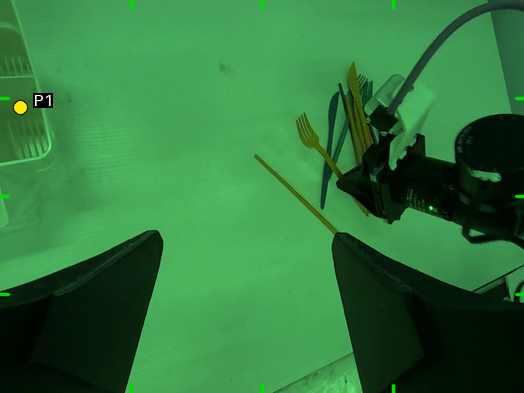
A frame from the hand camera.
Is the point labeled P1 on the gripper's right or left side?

left

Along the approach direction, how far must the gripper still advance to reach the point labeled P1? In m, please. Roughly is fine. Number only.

0.18

